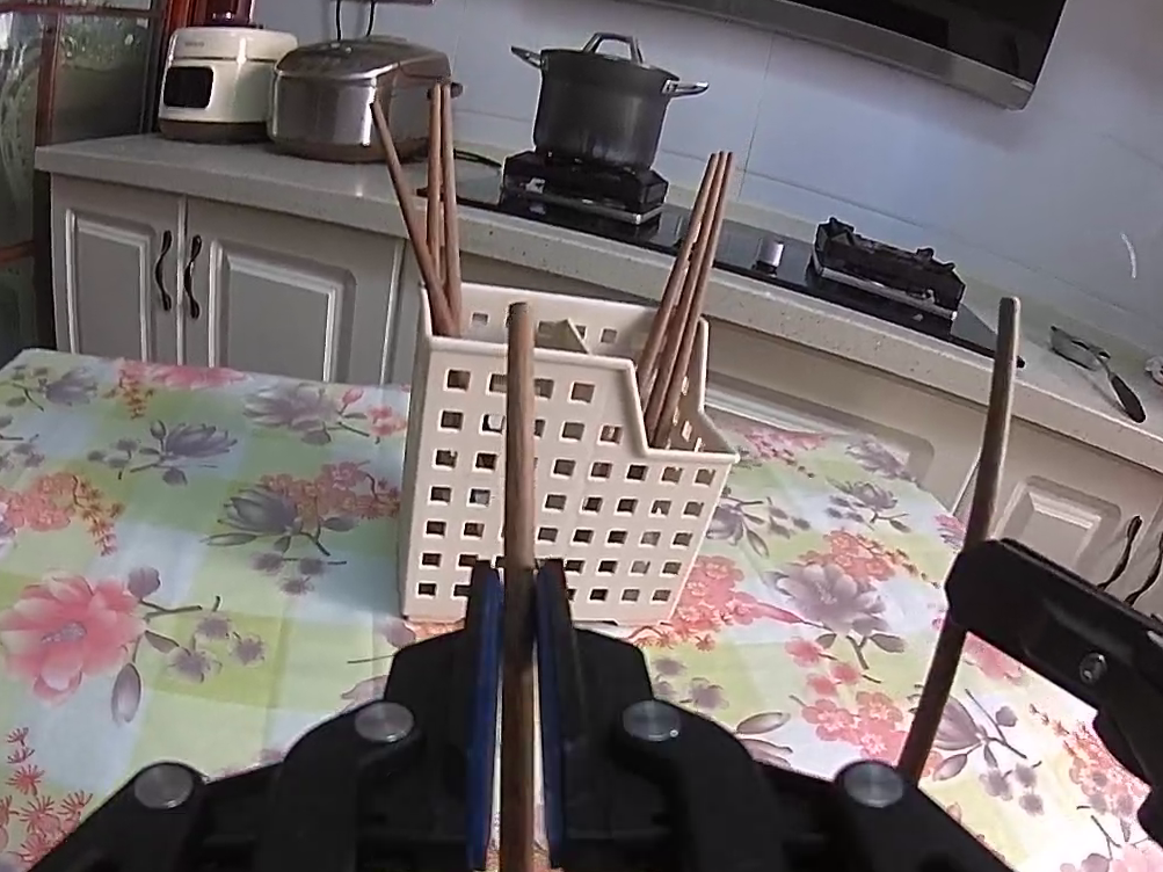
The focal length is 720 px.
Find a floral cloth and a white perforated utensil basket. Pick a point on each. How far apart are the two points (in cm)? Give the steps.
Floral cloth: pixel (118, 568), depth ≈ 31.9 cm
White perforated utensil basket: pixel (622, 506), depth ≈ 32.2 cm
Gap across the image ≈ 25.4 cm
Depth gap = 32.2 - 31.9 = 0.3 cm
Total distance = √(gap across the image² + depth gap²) = √(25.4² + 0.3²) = 25.4 cm
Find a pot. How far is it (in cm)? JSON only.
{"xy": [602, 108], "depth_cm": 92.4}
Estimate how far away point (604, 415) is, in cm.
29.4
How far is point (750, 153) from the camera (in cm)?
119.9
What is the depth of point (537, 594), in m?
0.11
